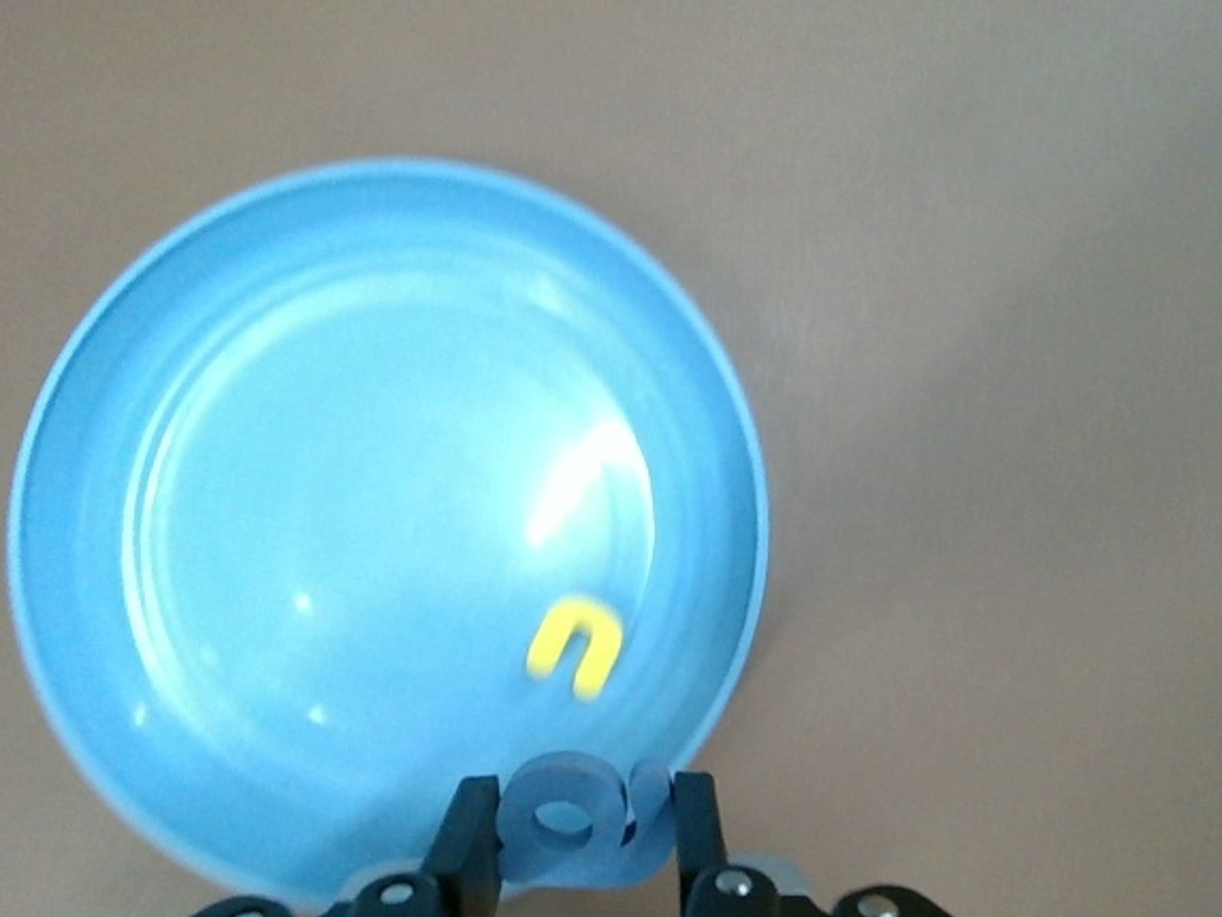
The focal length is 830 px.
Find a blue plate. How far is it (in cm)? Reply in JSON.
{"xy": [391, 502], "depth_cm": 23.7}
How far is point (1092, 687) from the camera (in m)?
0.244
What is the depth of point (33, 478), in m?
0.213
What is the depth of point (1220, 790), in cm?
24.3
